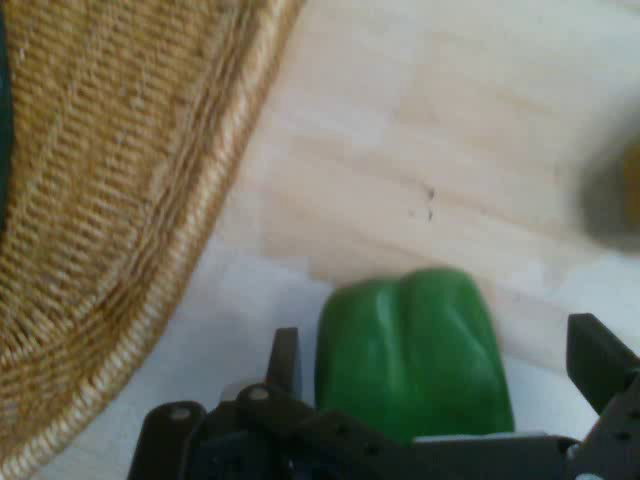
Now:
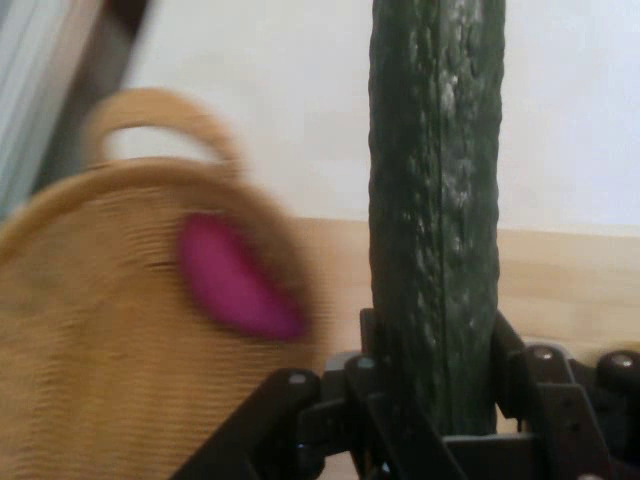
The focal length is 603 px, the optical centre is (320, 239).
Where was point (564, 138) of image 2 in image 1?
out of view
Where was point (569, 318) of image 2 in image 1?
out of view
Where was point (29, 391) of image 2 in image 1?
out of view
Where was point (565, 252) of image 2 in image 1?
out of view
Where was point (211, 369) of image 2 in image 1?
out of view
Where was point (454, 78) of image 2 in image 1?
out of view
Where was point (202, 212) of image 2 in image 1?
out of view
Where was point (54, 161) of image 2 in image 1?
out of view
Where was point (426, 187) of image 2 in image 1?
out of view
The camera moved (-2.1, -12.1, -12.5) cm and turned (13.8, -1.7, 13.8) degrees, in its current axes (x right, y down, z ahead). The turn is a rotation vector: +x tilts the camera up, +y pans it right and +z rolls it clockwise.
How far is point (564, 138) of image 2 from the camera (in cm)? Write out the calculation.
Match in image 1: out of view, so can't triangulate
Depth by eye ≈ 42.1 cm
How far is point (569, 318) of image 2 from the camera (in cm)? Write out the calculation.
Match in image 1: out of view, so can't triangulate
Depth by eye ≈ 38.2 cm
